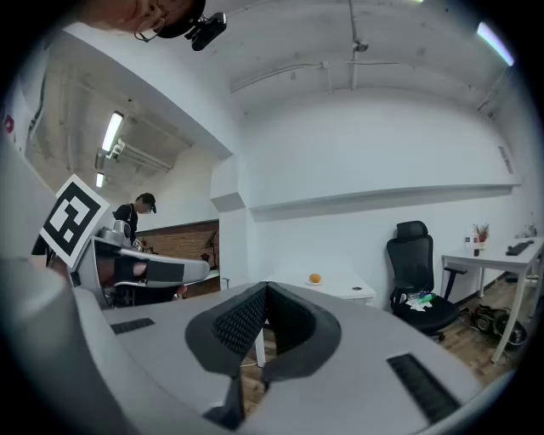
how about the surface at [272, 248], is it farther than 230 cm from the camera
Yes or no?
no
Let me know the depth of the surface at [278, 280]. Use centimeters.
101.0 cm
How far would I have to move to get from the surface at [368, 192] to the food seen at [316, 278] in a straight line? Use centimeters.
91.1 cm
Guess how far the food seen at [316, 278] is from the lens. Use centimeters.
87.0 cm
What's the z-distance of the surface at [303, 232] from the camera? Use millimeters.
1306 mm
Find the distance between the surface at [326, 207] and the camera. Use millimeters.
1255 mm
